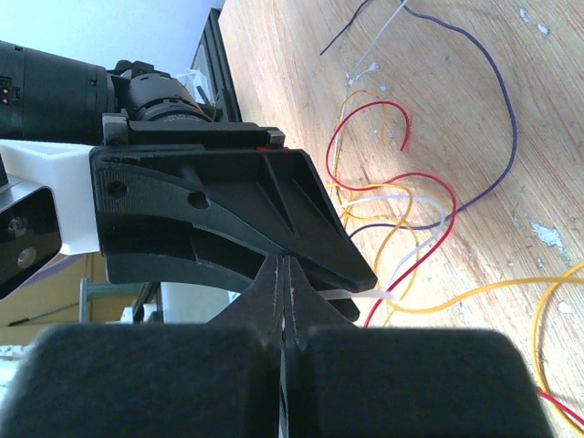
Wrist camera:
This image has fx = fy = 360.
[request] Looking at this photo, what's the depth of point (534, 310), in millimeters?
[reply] The depth is 178 mm.
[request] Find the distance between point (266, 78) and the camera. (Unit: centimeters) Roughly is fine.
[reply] Depth: 45 cm.
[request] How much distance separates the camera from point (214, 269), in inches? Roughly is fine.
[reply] I'd estimate 7 in.
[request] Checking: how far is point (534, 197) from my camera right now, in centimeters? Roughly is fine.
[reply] It's about 18 cm away.
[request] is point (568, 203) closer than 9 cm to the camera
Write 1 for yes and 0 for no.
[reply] 0
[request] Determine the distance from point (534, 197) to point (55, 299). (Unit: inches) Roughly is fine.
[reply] Around 147 in.
